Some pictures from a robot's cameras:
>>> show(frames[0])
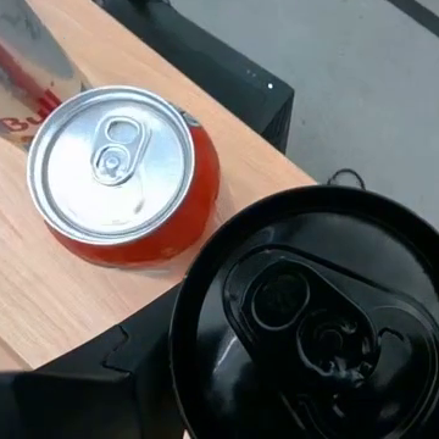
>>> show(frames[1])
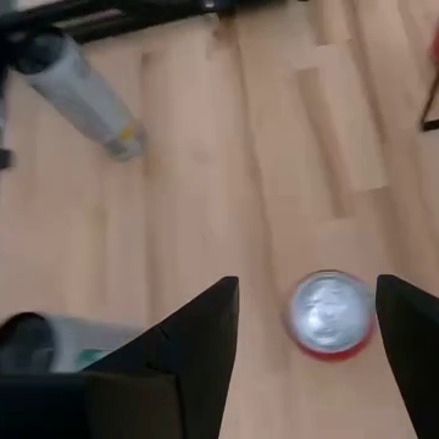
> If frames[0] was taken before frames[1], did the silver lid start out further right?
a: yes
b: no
b
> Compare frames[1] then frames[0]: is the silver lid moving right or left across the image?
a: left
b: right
a
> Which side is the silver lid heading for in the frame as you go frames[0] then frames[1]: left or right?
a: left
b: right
b
